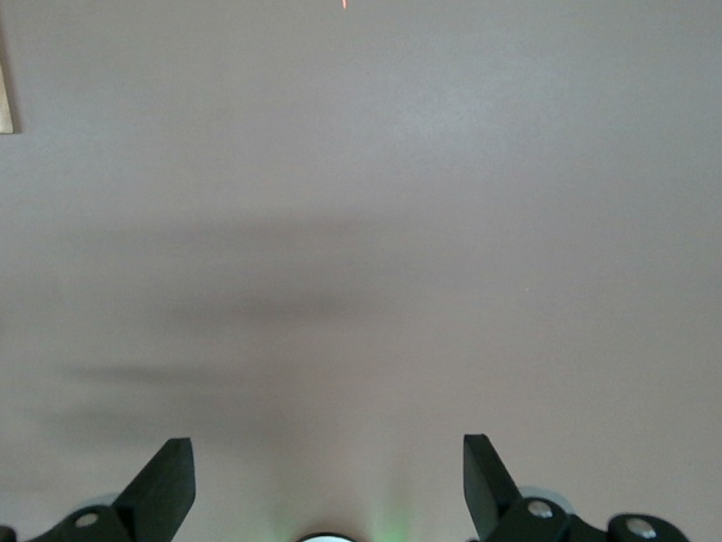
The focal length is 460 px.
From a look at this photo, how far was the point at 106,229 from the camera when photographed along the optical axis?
60.2 centimetres

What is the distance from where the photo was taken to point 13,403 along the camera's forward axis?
666 millimetres

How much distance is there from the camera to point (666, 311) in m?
0.607

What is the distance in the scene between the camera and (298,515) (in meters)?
0.698

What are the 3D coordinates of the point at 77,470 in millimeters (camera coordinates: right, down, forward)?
(-433, 305, 690)

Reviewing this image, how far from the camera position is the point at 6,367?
652mm

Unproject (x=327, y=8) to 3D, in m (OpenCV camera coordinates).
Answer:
(-0.039, -0.305, 0.534)

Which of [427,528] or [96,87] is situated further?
[427,528]

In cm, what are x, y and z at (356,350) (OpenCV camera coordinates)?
(-0.7, 10.9, 63.2)

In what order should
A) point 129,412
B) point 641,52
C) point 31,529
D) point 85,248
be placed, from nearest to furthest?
point 641,52 < point 85,248 < point 129,412 < point 31,529

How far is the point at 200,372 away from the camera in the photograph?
25.43 inches

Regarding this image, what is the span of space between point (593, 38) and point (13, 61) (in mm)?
694

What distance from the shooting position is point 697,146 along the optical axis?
0.558 m

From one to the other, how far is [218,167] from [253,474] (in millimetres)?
450

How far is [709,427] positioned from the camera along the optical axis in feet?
2.113

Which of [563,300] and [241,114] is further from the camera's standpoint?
[563,300]

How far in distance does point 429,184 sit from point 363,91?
0.138 metres

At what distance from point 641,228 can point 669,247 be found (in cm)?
4.6

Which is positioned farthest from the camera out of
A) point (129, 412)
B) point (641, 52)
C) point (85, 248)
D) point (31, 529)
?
point (31, 529)

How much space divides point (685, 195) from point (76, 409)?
34.78 inches

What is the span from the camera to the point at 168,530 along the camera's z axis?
128 millimetres

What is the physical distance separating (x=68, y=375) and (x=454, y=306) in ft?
1.832
